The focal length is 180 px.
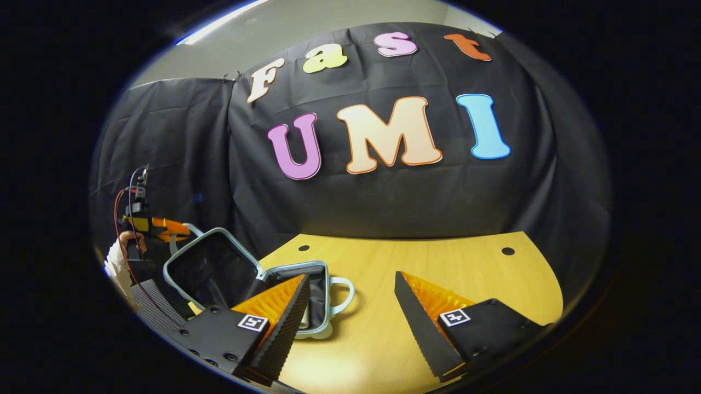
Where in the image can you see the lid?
(210, 265)

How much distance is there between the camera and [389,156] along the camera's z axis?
2.143 ft

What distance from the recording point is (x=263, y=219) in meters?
0.958

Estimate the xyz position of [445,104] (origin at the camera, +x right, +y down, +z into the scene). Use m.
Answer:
(0.395, -0.459, 0.536)

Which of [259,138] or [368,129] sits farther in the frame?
[259,138]

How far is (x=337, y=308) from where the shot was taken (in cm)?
35.3

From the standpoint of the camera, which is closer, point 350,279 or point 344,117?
point 350,279

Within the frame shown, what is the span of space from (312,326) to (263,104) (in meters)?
1.155

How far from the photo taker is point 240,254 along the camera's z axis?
0.460m

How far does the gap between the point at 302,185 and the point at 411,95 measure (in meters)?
0.689

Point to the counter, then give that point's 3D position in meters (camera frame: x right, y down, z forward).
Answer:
(438, 274), at (0.291, 0.270, 0.477)

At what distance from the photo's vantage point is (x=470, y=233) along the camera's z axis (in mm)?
616

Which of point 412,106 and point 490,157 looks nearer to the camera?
point 490,157

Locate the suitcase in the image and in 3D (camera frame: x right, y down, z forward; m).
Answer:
(315,323), at (-0.084, 0.331, 0.316)

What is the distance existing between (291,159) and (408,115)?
56.8 centimetres

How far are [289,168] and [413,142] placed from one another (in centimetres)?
57.0

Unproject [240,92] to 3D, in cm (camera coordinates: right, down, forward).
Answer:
(-75.0, -85.5, 77.9)

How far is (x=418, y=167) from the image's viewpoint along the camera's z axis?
624 millimetres

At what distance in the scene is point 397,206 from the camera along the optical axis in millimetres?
696

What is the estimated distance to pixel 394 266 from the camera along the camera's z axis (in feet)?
1.902
